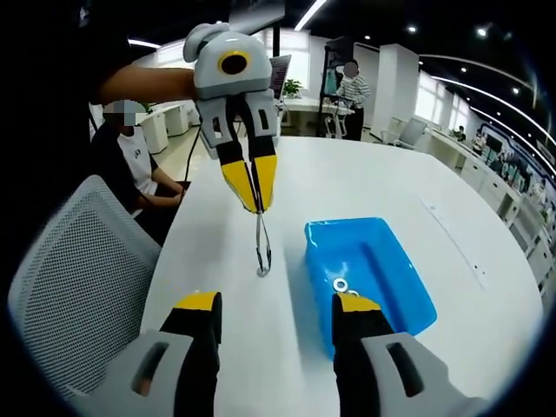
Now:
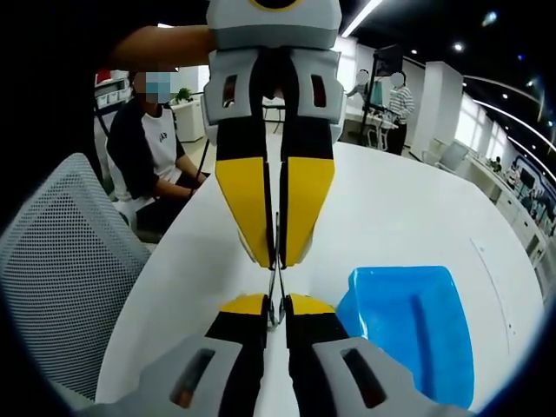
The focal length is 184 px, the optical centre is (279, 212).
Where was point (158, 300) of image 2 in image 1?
[176, 275]
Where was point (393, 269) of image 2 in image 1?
[335, 220]
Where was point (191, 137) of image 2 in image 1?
[157, 148]
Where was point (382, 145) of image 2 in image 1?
[341, 130]
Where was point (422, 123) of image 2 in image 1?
[379, 105]
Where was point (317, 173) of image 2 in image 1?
[268, 163]
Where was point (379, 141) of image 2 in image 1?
[337, 127]
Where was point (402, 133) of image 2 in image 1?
[360, 116]
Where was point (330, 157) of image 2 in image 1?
[274, 153]
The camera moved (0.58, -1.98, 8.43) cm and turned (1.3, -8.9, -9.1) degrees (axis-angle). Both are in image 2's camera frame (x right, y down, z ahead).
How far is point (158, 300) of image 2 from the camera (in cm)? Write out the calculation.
In image 1: (176, 275)
Lens distortion: too large to triangulate
Depth by eye ≈ 14.1 cm
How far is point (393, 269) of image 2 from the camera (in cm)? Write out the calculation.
In image 1: (335, 220)
Lens distortion: too large to triangulate
Depth by eye ≈ 13.0 cm
